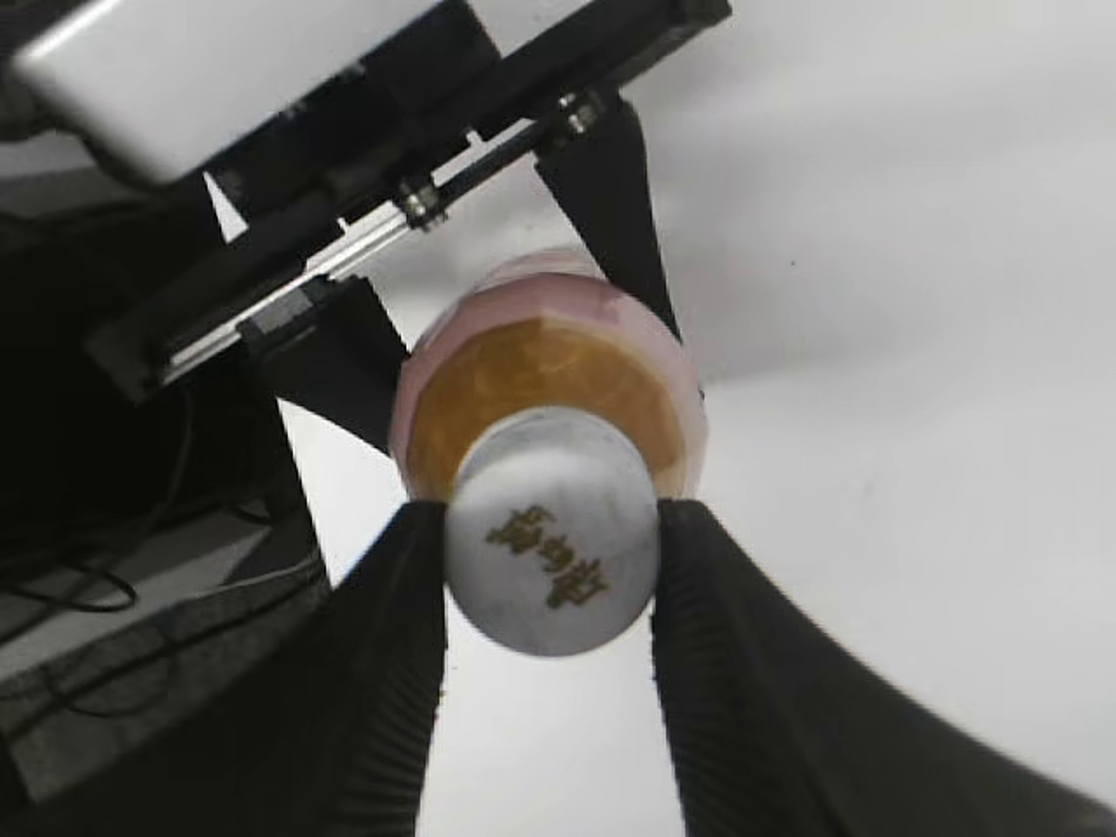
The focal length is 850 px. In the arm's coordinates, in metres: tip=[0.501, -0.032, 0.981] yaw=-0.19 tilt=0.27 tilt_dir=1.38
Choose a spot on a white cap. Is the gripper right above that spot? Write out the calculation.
White cap: at (553, 551)
Going straight down, the gripper lands at: (554, 566)
Gap right in the picture ≈ -0.001 m
Gap up in the picture ≈ 0.009 m
Picture right, in the arm's axes = (cos(yaw), sin(yaw)) = (cos(-0.19), sin(-0.19)) = (0.982, -0.189)
Picture up, in the arm's axes = (-sin(yaw), cos(yaw)) = (0.189, 0.982)
Move = gap right * picture right + gap up * picture up = -0.001 * (0.982, -0.189) + 0.009 * (0.189, 0.982) = (0.001, 0.009) m
Goal = tip + move = (0.501, -0.032) + (0.001, 0.009) = (0.502, -0.023) m
Length of the move = sqrt(0.001^2 + 0.009^2) = 0.009 m
Lined up (within 0.02 m)? 0.009 < 0.02, so yes
